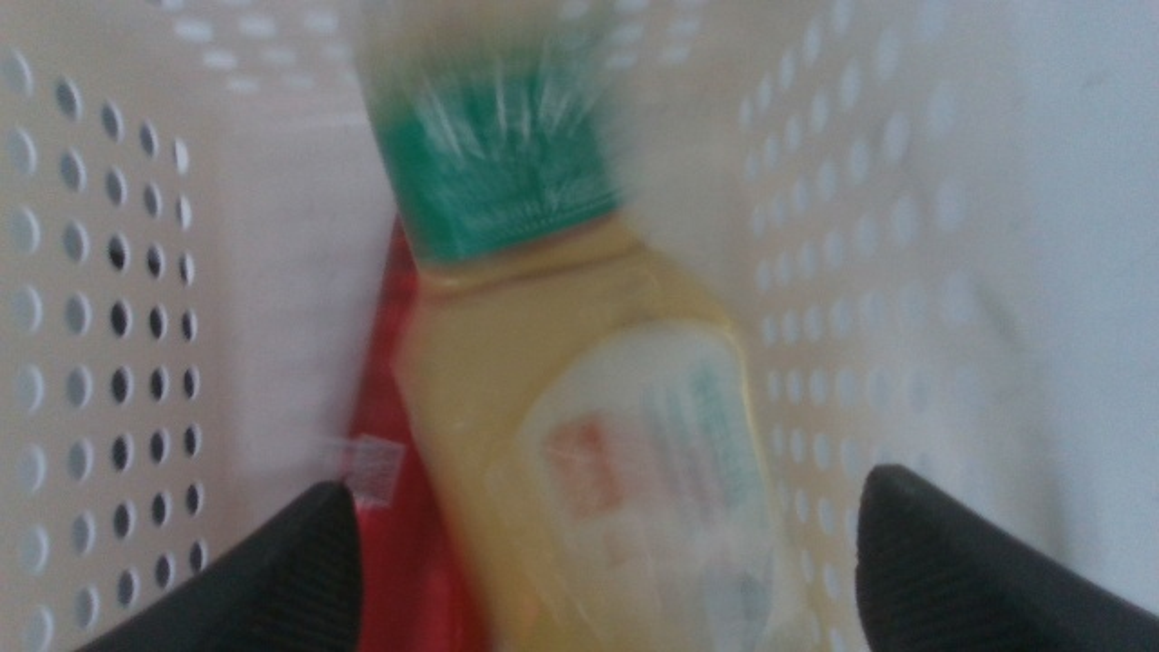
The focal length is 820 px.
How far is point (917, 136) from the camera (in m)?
0.18
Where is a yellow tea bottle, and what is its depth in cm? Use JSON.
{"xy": [573, 363], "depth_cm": 21.3}
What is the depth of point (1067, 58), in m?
0.27
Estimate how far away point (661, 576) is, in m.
0.21
